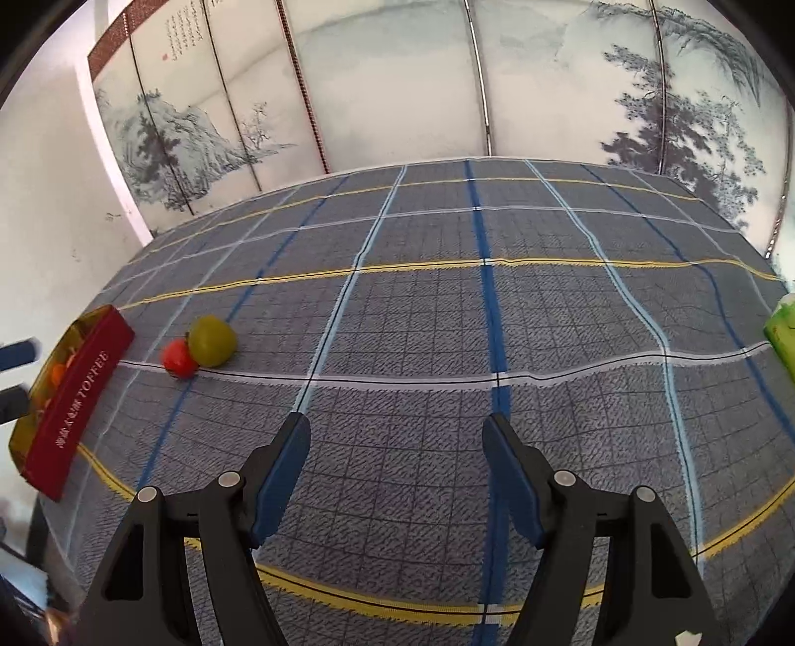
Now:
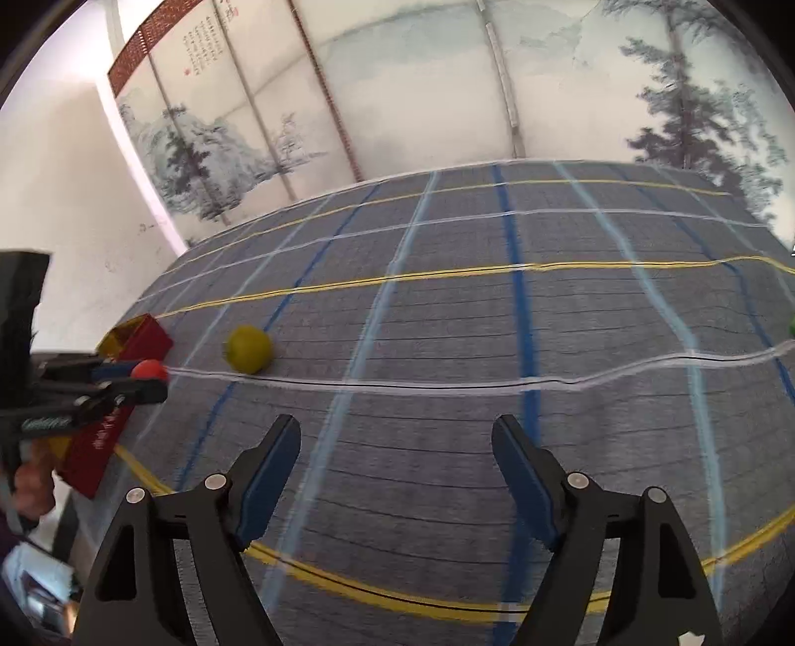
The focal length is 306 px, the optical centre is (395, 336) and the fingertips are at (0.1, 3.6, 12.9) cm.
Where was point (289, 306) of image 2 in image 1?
[252, 298]
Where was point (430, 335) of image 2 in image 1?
[396, 328]
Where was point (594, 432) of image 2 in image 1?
[566, 428]
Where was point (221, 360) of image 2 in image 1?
[183, 353]
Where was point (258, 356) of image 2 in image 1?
[220, 349]
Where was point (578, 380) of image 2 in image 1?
[550, 376]
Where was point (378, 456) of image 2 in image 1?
[344, 455]
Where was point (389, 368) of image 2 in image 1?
[354, 362]
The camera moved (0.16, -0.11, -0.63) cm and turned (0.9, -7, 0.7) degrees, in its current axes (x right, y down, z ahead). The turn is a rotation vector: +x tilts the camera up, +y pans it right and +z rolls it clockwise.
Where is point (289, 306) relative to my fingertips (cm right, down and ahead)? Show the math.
Match in image 1: (252, 298)
Lens distortion: small
With the camera's turn undone = (252, 298) rotated by (-0.9, 7, -0.7) degrees = (295, 306)
Parallax in x = 295 - 289 = 6 px, too small to triangulate
Depth by eye ≈ 26.8 cm
Right of the camera ≈ -9.7 cm
Down from the camera ≈ -2.7 cm
Offset = (right, down, depth) - fingertips = (-9.7, -2.7, 26.8) - (0.1, 3.6, 12.9) = (-9.8, -6.3, 13.9) cm
Between the fingers? no
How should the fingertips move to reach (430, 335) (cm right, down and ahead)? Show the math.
Match in image 1: (396, 328)
Lens distortion: small
With the camera's turn undone = (396, 328) rotated by (-0.9, 7, -0.7) degrees = (434, 333)
Parallax in x = 434 - 430 = 4 px, too small to triangulate
Depth by eye ≈ 19.1 cm
Right of the camera = (x - centre x) × depth / focal length = (430 - 395) × 19.1 / 306 = 2.2 cm
Down from the camera = (y - centre y) × depth / focal length = (335 - 336) × 19.1 / 306 = -0.1 cm
Offset = (right, down, depth) - fingertips = (2.2, -0.1, 19.1) - (0.1, 3.6, 12.9) = (2.1, -3.7, 6.2) cm
Between the fingers? no
